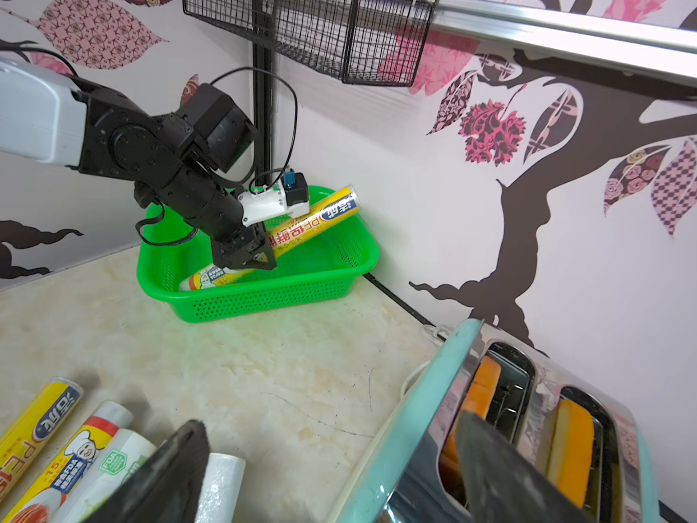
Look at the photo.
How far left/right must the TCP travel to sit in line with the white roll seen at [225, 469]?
left: 98 mm
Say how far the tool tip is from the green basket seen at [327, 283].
408 mm
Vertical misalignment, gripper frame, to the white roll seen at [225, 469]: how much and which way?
down: 198 mm
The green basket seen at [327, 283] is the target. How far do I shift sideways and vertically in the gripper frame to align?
left: 8 mm and down: 168 mm
